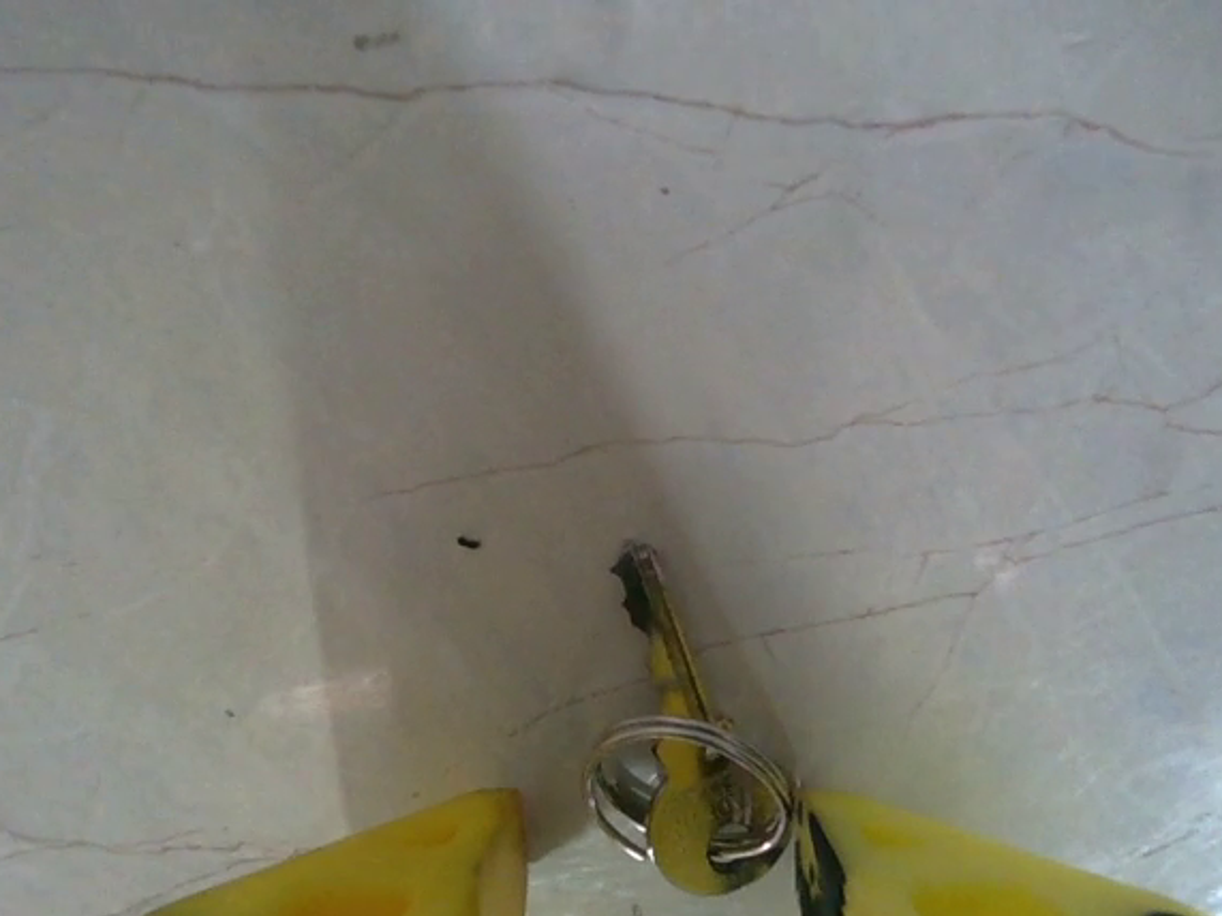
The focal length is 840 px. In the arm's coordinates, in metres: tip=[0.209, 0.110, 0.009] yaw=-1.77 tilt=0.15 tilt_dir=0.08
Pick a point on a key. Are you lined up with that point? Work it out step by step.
Key: pixel (677, 681)
Spot straight below the gripper: (658, 833)
Offset right in the image ~ 0.002 m
Offset up in the image ~ 0.020 m
Image right, in the arm's axes = (cos(yaw), sin(yaw)) = (cos(-1.77), sin(-1.77)) = (-0.198, -0.980)
Image up, in the arm's axes = (-sin(yaw), cos(yaw)) = (0.980, -0.198)
Move = offset right * image right + offset up * image up = 0.002 * (-0.198, -0.980) + 0.020 * (0.980, -0.198) = (0.019, -0.006) m
Target = tip + move = (0.209, 0.110) + (0.019, -0.006) = (0.228, 0.104) m
Length of the move = sqrt(0.019**2 + (-0.006)**2) = 0.01992 m
Lined up (within 0.02 m)? 0.01992 < 0.02, so yes
